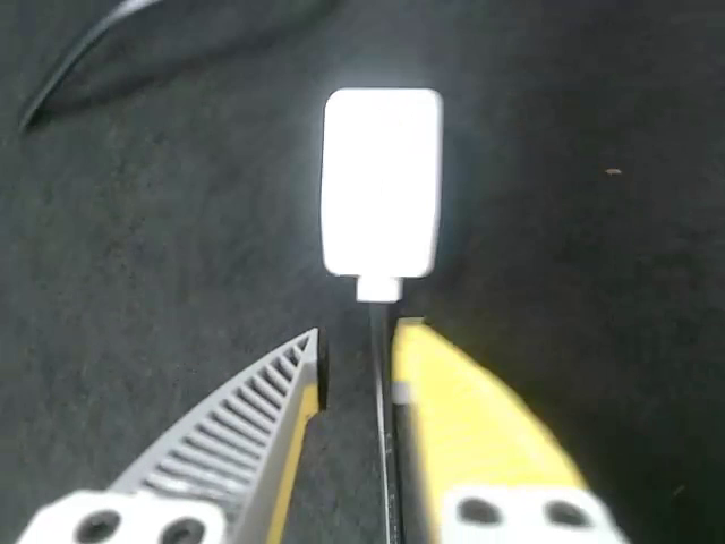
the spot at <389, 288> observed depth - 14.4 cm
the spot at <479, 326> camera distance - 15.1 cm
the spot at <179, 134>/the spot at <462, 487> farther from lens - The spot at <179, 134>
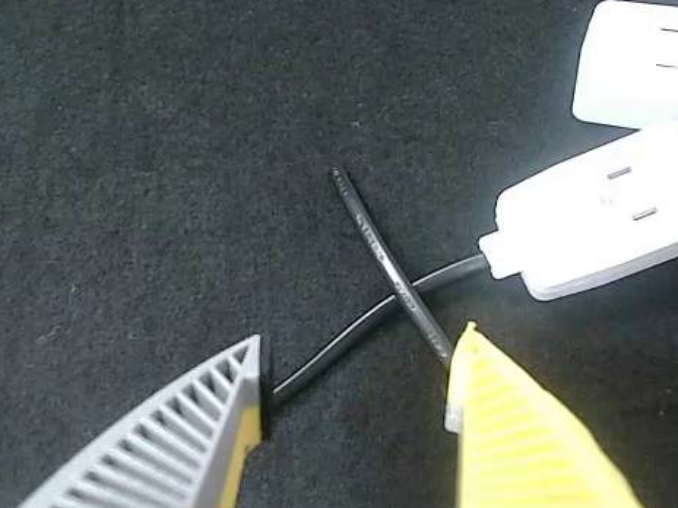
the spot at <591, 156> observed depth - 16.8 cm
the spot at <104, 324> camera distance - 18.6 cm
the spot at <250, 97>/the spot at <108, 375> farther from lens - The spot at <250, 97>
